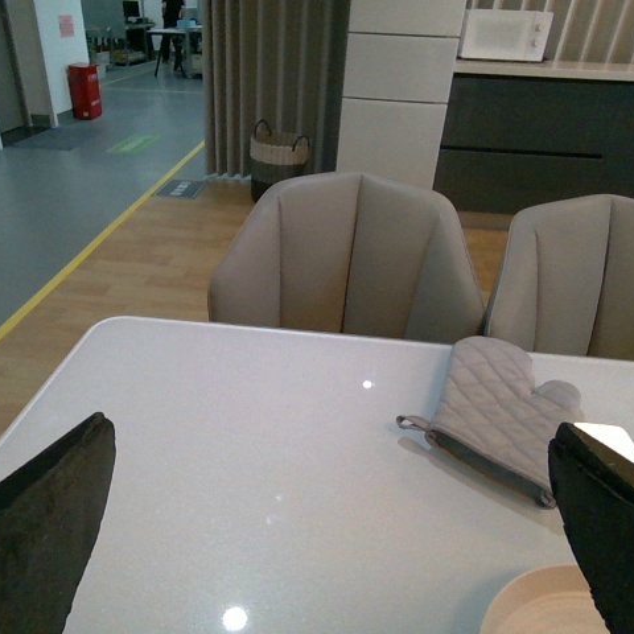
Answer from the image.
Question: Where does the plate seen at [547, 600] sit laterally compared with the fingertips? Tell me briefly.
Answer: Estimate: 211 mm right.

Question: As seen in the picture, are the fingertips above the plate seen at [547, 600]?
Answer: Yes.

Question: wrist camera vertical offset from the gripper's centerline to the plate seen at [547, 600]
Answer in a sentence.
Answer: Go 342 mm down.

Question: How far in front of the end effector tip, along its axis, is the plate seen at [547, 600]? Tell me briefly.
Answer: Approx. 181 mm.

